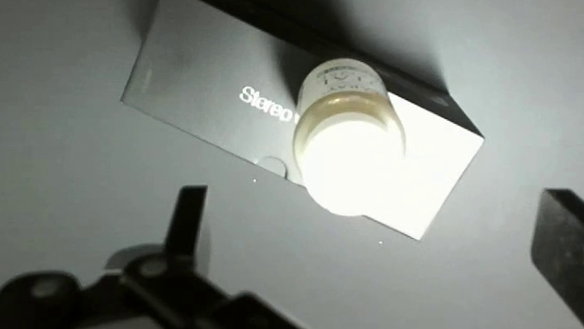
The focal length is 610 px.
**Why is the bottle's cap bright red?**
The cap isn't red; it looks bright white.

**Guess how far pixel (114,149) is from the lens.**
Approx. 18.7 inches.

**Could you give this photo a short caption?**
Bottle and box seen between gripper fingers

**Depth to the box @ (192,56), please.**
Approx. 13.4 inches.

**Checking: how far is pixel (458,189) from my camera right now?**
Approx. 18.6 inches.

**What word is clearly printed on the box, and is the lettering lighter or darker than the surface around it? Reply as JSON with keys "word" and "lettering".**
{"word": "Stereo", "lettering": "lighter"}

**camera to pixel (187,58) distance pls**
Approx. 13.4 inches.

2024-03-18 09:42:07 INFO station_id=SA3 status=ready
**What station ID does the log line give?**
SA3

